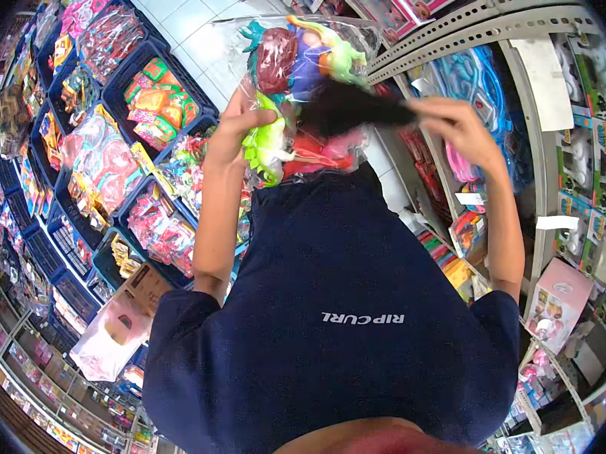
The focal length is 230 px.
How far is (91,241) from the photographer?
1.266m

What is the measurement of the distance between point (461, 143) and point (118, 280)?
2.004 meters

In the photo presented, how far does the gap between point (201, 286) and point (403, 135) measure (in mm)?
1070

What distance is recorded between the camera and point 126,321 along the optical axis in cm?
75.2

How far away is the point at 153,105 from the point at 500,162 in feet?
4.171

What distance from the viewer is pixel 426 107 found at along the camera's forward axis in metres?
0.230

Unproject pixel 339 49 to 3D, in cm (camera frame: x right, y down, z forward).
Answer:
(3.8, -18.6, 19.0)

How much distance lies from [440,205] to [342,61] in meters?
1.198

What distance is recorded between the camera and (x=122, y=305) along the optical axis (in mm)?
803

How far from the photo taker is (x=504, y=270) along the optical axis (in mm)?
258

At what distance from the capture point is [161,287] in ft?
3.562

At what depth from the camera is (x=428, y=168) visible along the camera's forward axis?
1010 millimetres

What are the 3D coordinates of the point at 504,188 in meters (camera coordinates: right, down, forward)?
(0.270, -0.052, 0.221)

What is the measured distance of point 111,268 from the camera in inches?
49.95

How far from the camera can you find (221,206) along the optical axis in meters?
0.307

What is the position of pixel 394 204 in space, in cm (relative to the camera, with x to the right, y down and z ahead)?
(64.5, -16.1, 155.1)
